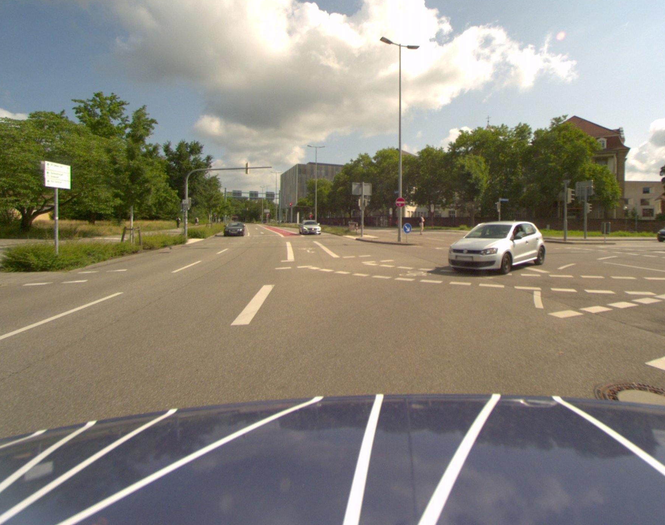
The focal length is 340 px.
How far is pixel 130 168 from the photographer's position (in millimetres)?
16689

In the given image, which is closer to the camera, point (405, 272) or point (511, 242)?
point (511, 242)

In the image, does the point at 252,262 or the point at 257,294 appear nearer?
the point at 257,294

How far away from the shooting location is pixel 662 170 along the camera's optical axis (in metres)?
66.7

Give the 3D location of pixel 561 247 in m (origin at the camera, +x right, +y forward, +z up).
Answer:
(12.37, 17.05, 0.74)

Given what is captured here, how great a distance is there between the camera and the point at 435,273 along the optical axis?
1024 centimetres

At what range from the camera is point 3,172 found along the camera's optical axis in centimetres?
2059

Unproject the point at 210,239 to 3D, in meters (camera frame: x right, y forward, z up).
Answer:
(-9.98, 30.76, 2.08)

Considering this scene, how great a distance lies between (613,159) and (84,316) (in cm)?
7725

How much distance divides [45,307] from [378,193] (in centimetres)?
6751

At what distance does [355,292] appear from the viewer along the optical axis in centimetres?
794

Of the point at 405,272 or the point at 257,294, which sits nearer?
the point at 257,294

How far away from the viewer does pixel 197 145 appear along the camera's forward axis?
78.9 m

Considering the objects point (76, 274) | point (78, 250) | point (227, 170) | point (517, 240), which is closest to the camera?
point (517, 240)

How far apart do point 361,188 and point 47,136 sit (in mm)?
20674

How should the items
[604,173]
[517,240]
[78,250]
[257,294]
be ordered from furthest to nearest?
1. [604,173]
2. [78,250]
3. [517,240]
4. [257,294]

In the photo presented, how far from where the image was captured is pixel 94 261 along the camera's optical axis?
1368 cm

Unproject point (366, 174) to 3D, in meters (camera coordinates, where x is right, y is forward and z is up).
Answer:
(8.12, 76.40, 20.10)

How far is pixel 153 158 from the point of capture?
708 inches

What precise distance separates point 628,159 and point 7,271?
7839cm

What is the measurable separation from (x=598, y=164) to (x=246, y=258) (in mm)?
62964

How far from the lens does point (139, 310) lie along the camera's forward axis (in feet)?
23.7

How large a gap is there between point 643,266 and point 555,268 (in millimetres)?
3035
